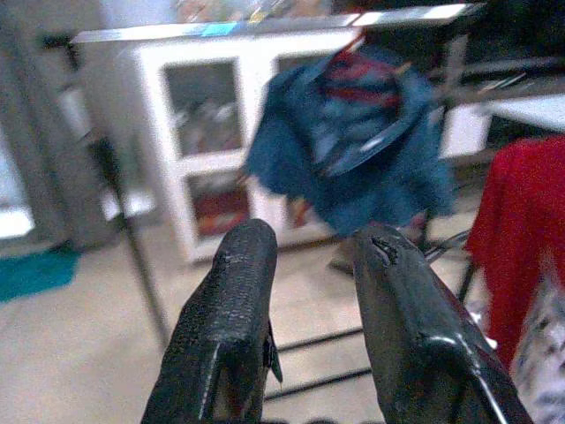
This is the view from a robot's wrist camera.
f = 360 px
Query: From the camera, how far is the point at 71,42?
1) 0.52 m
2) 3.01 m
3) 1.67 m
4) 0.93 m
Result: 1) 0.52 m
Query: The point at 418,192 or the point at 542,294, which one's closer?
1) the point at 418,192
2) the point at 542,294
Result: 2) the point at 542,294
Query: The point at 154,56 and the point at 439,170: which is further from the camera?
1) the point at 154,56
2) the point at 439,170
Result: 1) the point at 154,56
